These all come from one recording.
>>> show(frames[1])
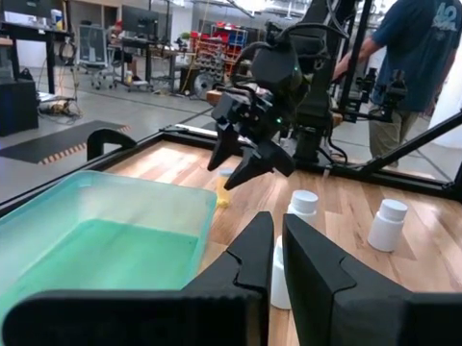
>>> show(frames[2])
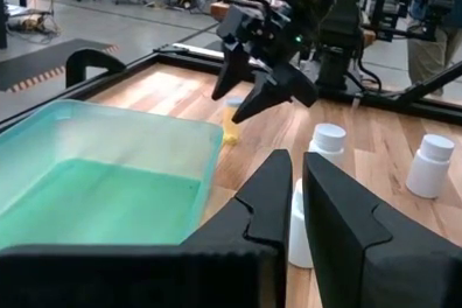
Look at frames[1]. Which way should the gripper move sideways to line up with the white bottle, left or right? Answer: right
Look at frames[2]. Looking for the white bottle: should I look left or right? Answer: right
